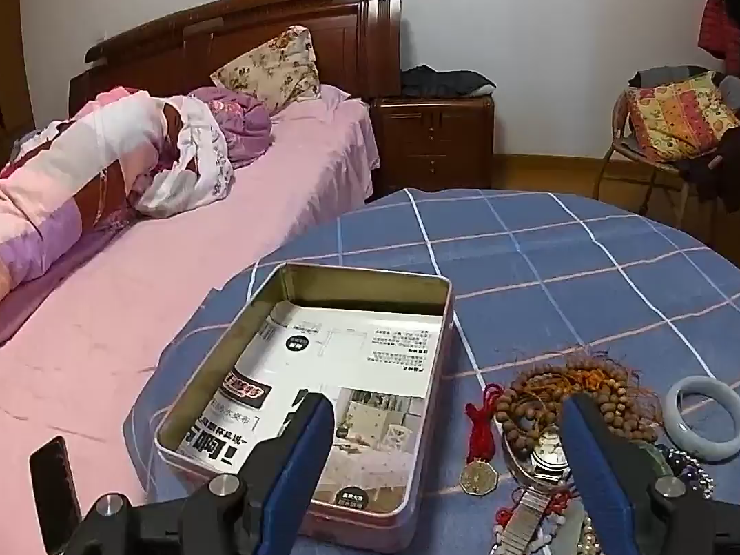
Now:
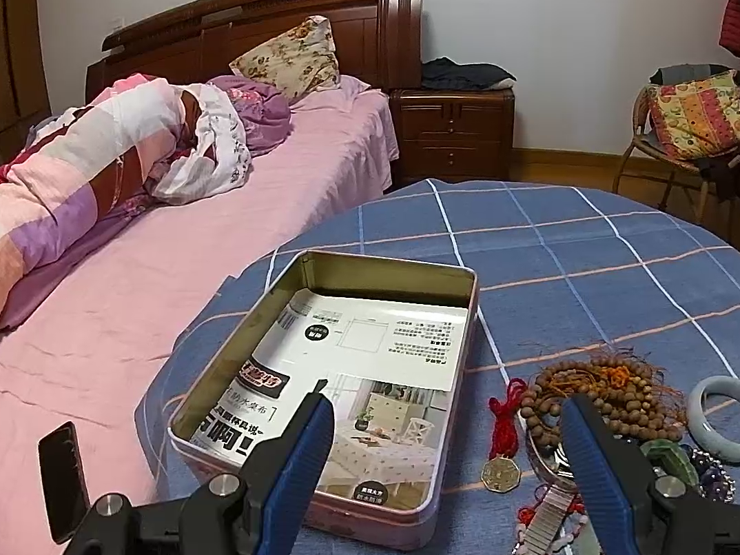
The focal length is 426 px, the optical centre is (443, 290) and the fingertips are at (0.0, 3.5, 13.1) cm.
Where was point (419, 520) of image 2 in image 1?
[398, 523]
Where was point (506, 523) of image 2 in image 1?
[484, 525]
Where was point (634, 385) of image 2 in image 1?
[608, 387]
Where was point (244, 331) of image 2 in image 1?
[227, 342]
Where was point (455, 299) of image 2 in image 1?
[430, 307]
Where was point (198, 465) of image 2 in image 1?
[186, 475]
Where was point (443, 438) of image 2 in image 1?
[420, 443]
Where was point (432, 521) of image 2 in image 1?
[411, 524]
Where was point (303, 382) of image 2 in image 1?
[285, 392]
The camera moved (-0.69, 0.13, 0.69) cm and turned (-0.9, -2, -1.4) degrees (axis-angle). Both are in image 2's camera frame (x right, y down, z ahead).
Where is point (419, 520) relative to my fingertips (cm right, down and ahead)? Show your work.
Same point in image 1: (398, 523)
Lens distortion: too large to triangulate
Depth by eye ~ 16.9 cm
Right of the camera ~ -1.1 cm
Down from the camera ~ 10.2 cm
From the fingertips = (right, down, depth) - fingertips = (-1.1, 10.2, 16.9) - (0.0, 3.5, 13.1) = (-1.1, 6.7, 3.8) cm
Would closing now pinch that exact spot? no
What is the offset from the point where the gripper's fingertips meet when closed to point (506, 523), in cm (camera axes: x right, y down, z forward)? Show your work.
Same point in image 1: (484, 525)
Lens distortion: too large to triangulate
Depth by eye ~ 20.7 cm
Right of the camera ~ 3.4 cm
Down from the camera ~ 12.8 cm
From the fingertips = (right, down, depth) - fingertips = (3.4, 12.8, 20.7) - (0.0, 3.5, 13.1) = (3.4, 9.3, 7.6) cm
Would closing now pinch that exact spot? no
